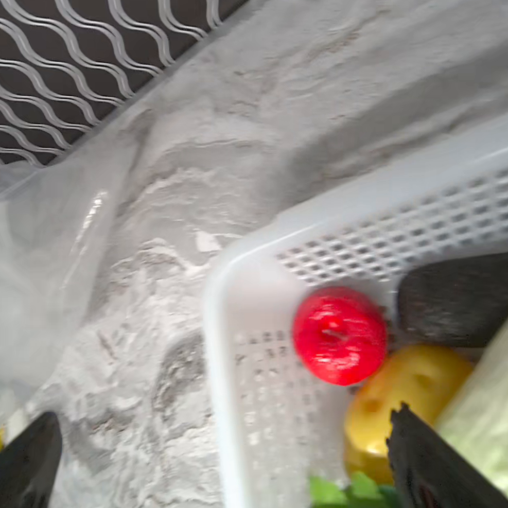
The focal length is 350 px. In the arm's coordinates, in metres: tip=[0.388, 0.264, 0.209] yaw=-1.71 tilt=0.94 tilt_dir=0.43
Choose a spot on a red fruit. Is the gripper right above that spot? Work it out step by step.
Red fruit: at (338, 325)
Spot straight below the gripper: (370, 377)
Gap right in the picture ≈ -0.011 m
Gap up in the picture ≈ 0.030 m
Picture right, in the arm's axes = (cos(yaw), sin(yaw)) = (cos(-1.71), sin(-1.71)) = (-0.139, -0.990)
Picture up, in the arm's axes = (-sin(yaw), cos(yaw)) = (0.990, -0.139)
Move = gap right × picture right + gap up × picture up = -0.011 × (-0.139, -0.990) + 0.030 × (0.990, -0.139) = (0.031, 0.007) m
New position = tip + move = (0.388, 0.264) + (0.031, 0.007) = (0.419, 0.271) m
Distance to move = √(0.031² + 0.007²) = 0.032 m
Lined up (within 0.02 m)? 0.032 ≥ 0.02, so no
